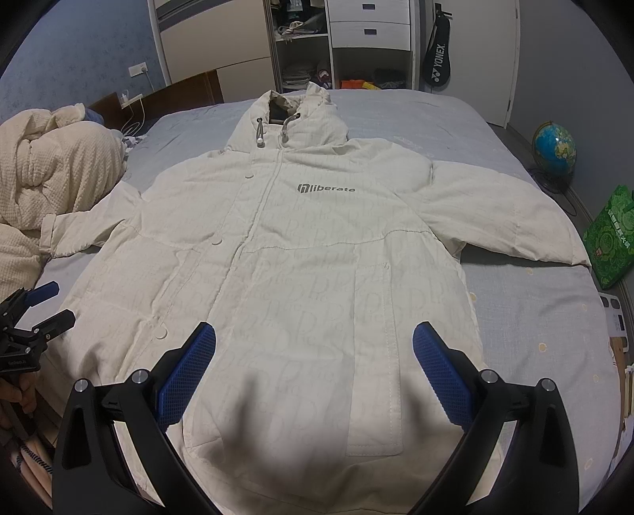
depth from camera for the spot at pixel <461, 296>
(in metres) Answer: Roughly 0.201 m
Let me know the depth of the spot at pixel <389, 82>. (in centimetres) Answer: Roughly 141.4 cm
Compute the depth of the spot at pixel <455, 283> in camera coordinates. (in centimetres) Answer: Roughly 21.2 cm
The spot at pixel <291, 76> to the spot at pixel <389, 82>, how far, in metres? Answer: Roughly 0.737 m
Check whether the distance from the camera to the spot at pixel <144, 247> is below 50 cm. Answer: Yes
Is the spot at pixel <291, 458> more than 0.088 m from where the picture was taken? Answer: Yes
